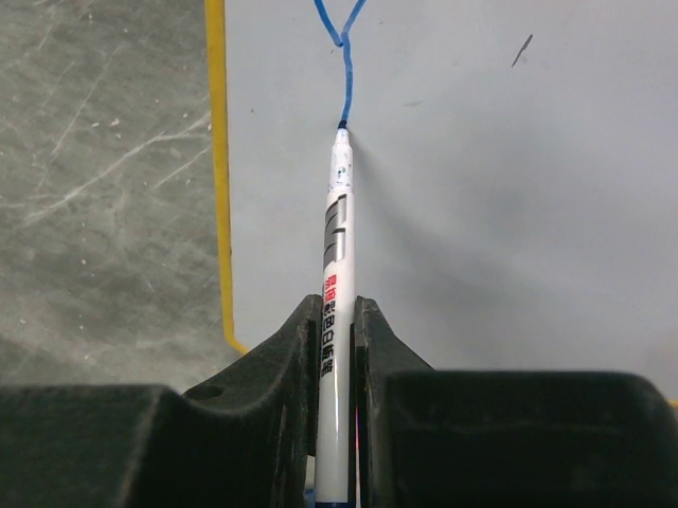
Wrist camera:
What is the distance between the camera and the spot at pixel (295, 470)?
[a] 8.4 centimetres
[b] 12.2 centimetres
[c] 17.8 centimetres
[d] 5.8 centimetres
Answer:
a
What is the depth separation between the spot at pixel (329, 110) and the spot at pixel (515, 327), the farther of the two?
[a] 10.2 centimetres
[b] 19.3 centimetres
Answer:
a
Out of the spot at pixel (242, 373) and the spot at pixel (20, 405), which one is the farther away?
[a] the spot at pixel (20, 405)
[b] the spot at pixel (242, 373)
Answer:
b
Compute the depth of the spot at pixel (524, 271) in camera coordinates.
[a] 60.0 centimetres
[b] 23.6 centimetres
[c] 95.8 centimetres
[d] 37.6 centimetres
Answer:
b
